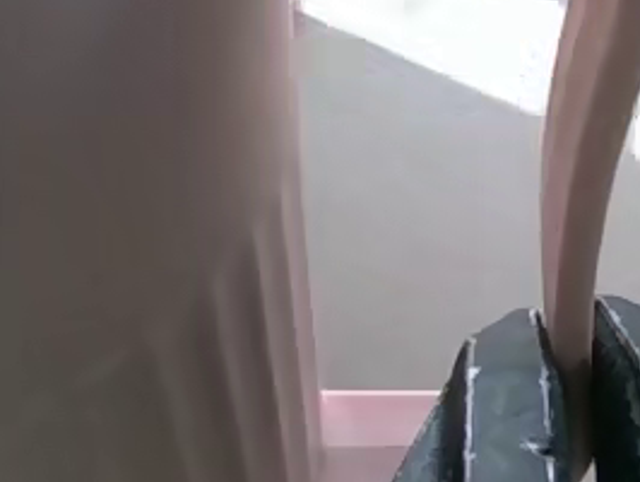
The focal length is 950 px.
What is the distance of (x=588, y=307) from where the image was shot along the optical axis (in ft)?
0.28

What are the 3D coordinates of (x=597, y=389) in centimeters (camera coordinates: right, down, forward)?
(2.5, 1.4, 8.4)

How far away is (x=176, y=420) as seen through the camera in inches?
3.67

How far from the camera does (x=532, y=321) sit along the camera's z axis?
86 millimetres

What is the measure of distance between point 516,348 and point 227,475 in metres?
0.04

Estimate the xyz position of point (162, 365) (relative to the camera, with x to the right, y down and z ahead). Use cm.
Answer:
(-1.4, 1.1, 8.9)

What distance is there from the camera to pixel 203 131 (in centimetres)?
8.1

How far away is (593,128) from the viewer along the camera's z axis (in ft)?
0.24

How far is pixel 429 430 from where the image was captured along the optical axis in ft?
0.25

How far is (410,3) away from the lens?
0.998 ft

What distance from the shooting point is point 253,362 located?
0.324 ft

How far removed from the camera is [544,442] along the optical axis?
0.231 feet

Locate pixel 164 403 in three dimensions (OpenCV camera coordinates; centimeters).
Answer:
(-1.4, 1.5, 9.1)

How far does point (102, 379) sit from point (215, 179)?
0.065 ft
